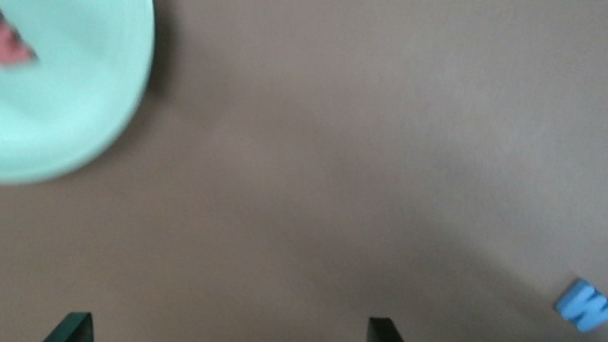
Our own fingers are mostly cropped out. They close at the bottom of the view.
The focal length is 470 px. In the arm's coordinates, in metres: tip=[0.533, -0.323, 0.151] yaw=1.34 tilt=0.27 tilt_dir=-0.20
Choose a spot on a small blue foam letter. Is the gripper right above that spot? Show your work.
Small blue foam letter: pixel (583, 305)
Going straight down, the gripper lands at: (242, 173)
Error right in the image ≈ 0.253 m
Error up in the image ≈ -0.112 m
Image right, in the arm's axes = (cos(yaw), sin(yaw)) = (cos(1.34), sin(1.34)) = (0.229, 0.973)
Image up, in the arm's axes = (-sin(yaw), cos(yaw)) = (-0.973, 0.229)
Move = error right * image right + error up * image up = 0.253 * (0.229, 0.973) + (-0.112) * (-0.973, 0.229) = (0.167, 0.221) m
Target = tip + move = (0.533, -0.323) + (0.167, 0.221) = (0.700, -0.102) m
Distance to move = sqrt(0.167^2 + 0.221^2) = 0.277 m
Lined up (within 0.02 m)? 0.277 >= 0.02, so no
